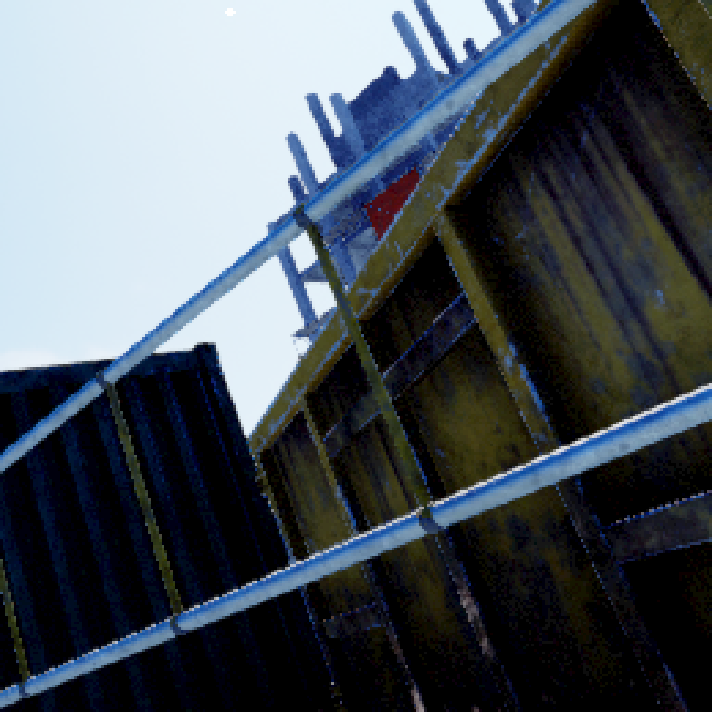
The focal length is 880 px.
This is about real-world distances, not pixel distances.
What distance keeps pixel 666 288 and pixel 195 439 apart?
167 inches

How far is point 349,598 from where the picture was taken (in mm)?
4163

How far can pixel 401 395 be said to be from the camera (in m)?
3.05

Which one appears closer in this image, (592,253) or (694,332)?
(694,332)

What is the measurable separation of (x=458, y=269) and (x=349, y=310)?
1143mm

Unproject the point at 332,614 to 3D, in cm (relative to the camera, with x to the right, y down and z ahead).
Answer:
(-15, 127, 445)

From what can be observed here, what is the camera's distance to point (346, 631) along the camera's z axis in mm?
4161

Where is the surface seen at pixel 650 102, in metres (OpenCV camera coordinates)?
(0.55, -0.50, 1.78)

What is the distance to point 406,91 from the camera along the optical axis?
53669mm

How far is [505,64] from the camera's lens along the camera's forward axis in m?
1.17

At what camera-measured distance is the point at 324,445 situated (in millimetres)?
3777

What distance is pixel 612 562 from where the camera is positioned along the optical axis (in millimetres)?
2201

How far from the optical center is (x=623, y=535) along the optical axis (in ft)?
7.06

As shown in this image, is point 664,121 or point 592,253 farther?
point 592,253

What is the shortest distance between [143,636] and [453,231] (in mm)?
1328

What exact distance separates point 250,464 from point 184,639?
3.93 ft

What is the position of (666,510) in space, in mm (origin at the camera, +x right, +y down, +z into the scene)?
(636, 320, 1996)

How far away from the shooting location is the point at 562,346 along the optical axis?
2236mm

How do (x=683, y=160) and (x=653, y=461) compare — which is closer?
(x=683, y=160)

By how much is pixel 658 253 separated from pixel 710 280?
0.13 m

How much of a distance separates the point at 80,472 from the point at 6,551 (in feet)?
2.13
